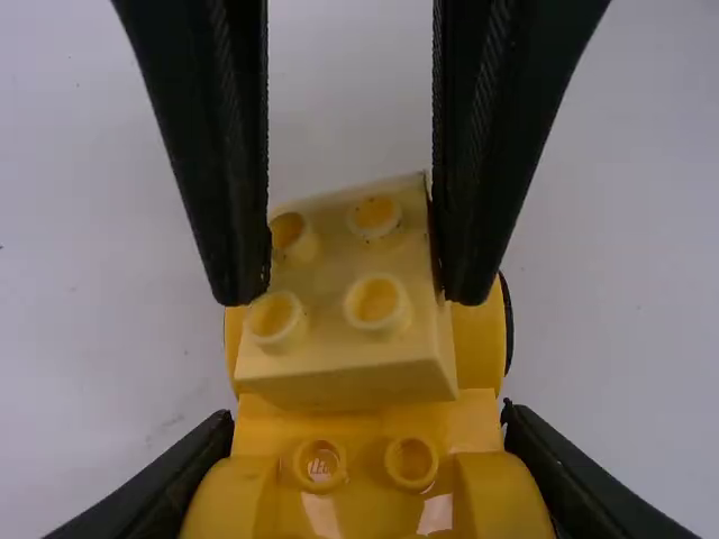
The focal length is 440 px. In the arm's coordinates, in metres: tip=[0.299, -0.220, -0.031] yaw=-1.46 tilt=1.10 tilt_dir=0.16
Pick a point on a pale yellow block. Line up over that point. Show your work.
Pale yellow block: at (326, 359)
Spot straight below the gripper: (371, 432)
Gap right in the picture ≈ -0.004 m
Gap up in the picture ≈ 0.001 m
Picture right, in the arm's axes = (cos(yaw), sin(yaw)) = (cos(-1.46), sin(-1.46)) = (0.111, -0.994)
Picture up, in the arm's axes = (-sin(yaw), cos(yaw)) = (0.994, 0.111)
Move = gap right · picture right + gap up · picture up = -0.004 · (0.111, -0.994) + 0.001 · (0.994, 0.111) = (0.001, 0.004) m
Goal = tip + move = (0.299, -0.220) + (0.001, 0.004) = (0.300, -0.216) m
Distance to move = √(0.001² + 0.004²) = 0.004 m
Lined up before moving (within 0.02 m)? 0.004 < 0.02, so yes
